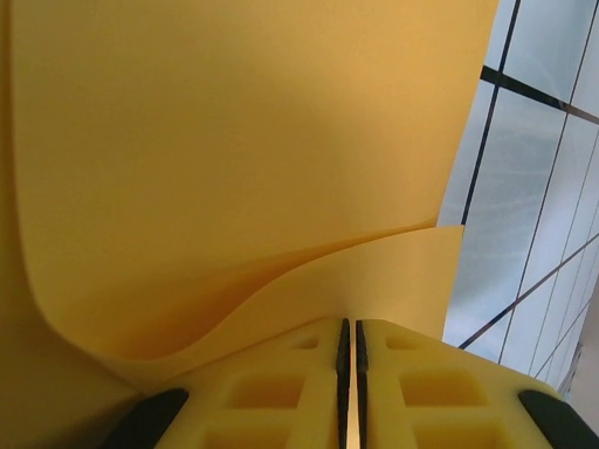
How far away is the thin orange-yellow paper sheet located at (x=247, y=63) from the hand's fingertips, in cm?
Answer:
Looks like 5.9 centimetres.
